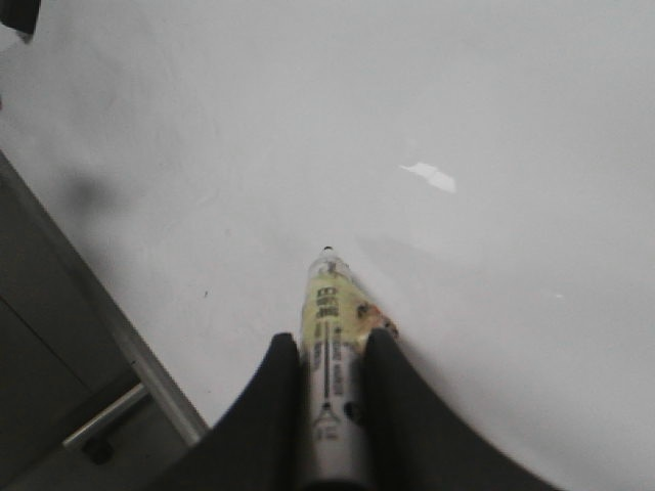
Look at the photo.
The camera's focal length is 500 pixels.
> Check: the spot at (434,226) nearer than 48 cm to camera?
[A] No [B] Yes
[B]
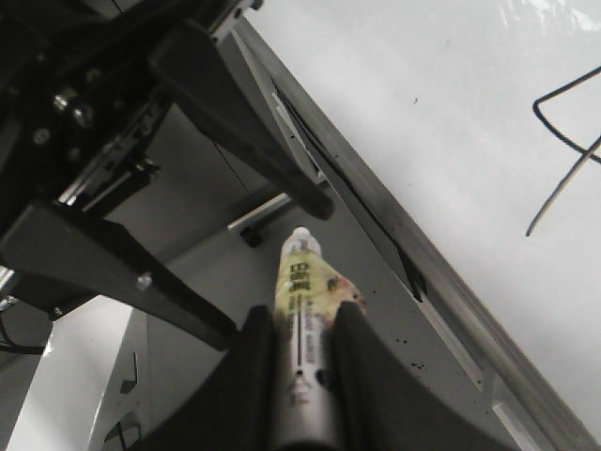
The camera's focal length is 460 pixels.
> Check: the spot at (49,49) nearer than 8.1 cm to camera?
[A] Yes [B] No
[B]
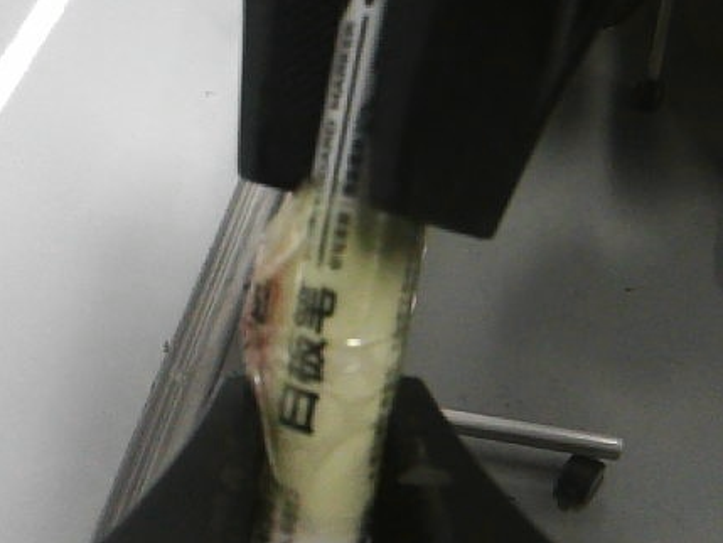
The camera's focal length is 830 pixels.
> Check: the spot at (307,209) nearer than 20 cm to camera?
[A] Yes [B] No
[A]
